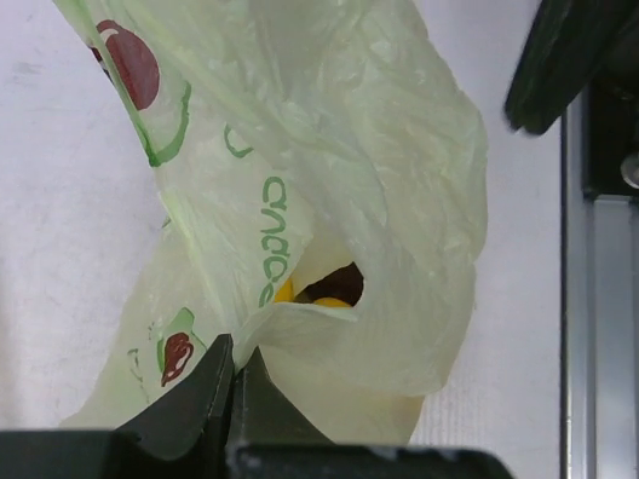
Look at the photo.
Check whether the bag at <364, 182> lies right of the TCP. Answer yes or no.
yes
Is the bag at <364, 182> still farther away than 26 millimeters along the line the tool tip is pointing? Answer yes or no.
yes
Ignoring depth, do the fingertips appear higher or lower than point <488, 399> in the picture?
higher
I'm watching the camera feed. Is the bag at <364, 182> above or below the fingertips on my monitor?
above
